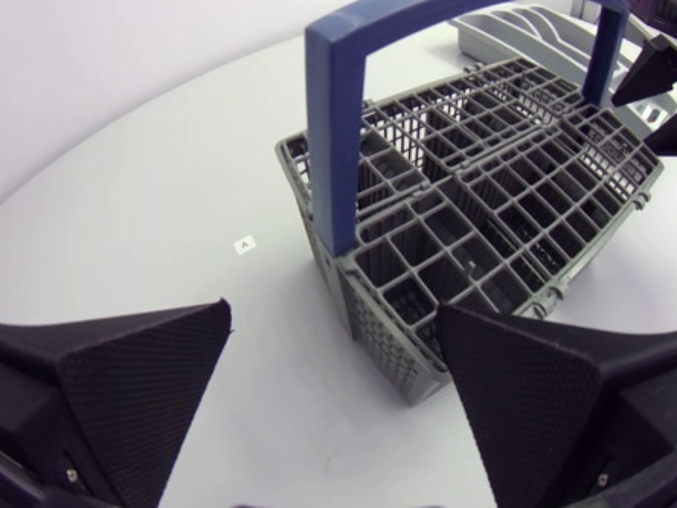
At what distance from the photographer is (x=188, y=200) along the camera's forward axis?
0.335 meters

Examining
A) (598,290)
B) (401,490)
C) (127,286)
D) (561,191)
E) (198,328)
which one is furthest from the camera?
(127,286)

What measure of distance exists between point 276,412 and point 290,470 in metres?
0.043

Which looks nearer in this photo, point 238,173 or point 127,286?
point 127,286

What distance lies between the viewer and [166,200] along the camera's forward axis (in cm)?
33.8

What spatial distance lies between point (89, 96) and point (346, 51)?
55.8 centimetres

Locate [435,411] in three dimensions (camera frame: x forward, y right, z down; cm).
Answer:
(20.9, 6.4, 10.7)

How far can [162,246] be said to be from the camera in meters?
0.306

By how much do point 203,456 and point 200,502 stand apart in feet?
0.122

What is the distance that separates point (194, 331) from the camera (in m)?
0.082

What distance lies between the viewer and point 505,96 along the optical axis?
0.632ft

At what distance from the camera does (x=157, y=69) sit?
0.451 metres

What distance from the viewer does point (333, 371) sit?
0.232 m

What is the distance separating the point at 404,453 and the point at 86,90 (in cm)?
62.3

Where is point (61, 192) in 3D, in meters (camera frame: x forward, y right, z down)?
(0.376, -0.400, -0.077)

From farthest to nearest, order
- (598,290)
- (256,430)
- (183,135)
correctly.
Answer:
(183,135), (598,290), (256,430)

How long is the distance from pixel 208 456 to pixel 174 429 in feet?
0.571

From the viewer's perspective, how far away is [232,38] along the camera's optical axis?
48.5cm

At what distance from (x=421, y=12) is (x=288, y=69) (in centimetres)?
44.5

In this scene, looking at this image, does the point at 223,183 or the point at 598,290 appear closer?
the point at 598,290

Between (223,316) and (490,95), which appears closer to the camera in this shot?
(223,316)

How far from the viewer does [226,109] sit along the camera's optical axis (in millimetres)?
420

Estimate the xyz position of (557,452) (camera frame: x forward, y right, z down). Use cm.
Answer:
(4.5, 3.8, 3.7)
